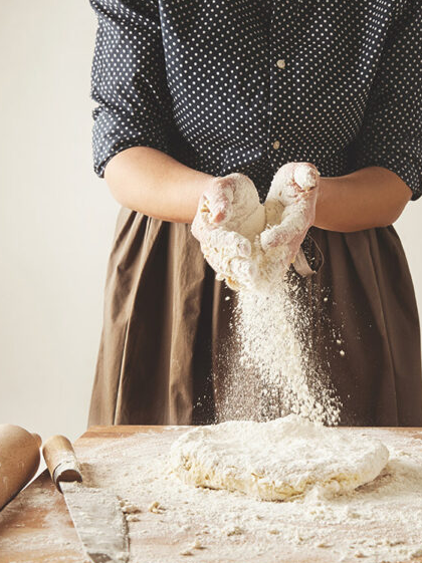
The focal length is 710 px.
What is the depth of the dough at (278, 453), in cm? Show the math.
Edges: (169, 470), (388, 450)
Physical size ~ 25.9 cm
Size in pixels = sqrt((388 - 169)**2 + (470 - 450)**2) = 220 px
Depth = focal length * physical size / size in pixels = 710 * 25.9 / 220 = 83.6 cm
